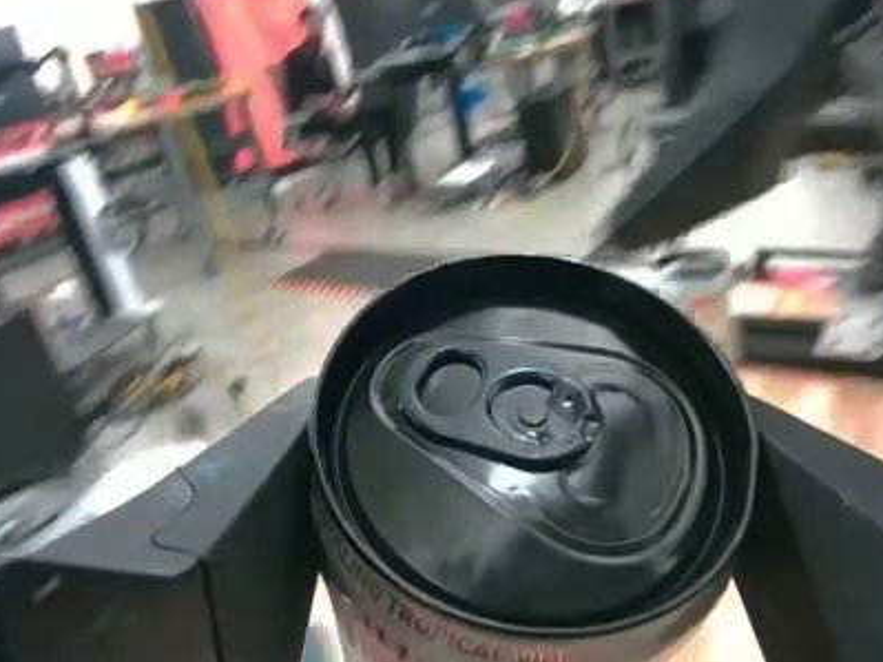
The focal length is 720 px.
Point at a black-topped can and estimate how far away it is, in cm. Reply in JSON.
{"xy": [538, 437], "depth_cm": 8.5}
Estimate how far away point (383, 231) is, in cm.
425.4
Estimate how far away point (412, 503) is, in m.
0.08
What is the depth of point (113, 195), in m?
3.33
